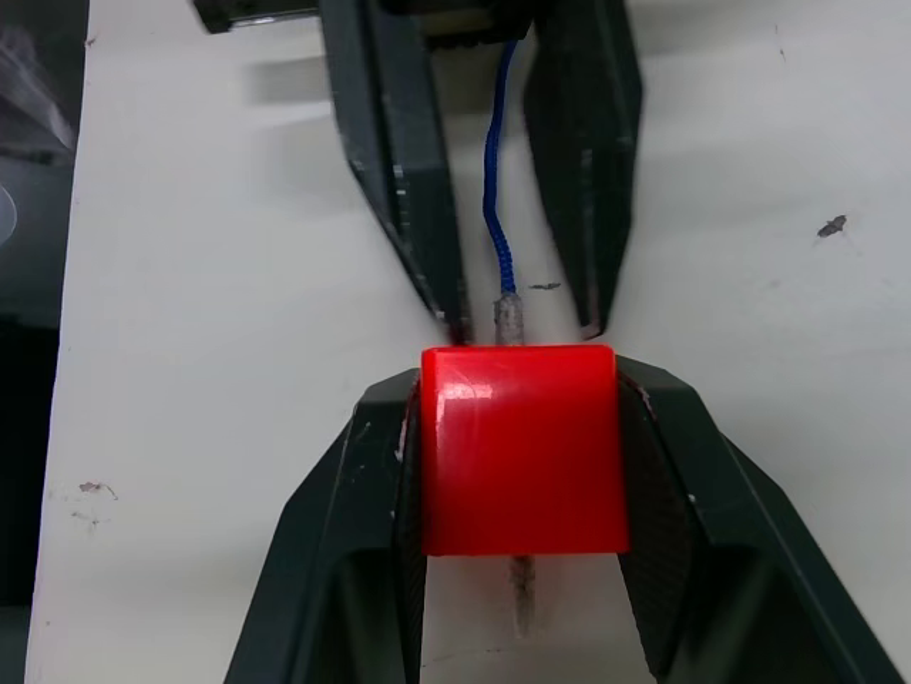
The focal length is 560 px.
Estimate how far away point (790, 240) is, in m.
0.118
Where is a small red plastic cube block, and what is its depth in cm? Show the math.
Location: (524, 451)
Edges: (523, 347), (526, 555)
Span in pixels = √((526 − 523)² + (555 − 347)²) = 208 px
Physical span ≈ 2.9 cm
Distance from the camera = focal length × physical span / span in pixels = 560 × 2.9 / 208 = 7.8 cm
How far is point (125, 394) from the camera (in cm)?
11.5
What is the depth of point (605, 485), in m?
0.079
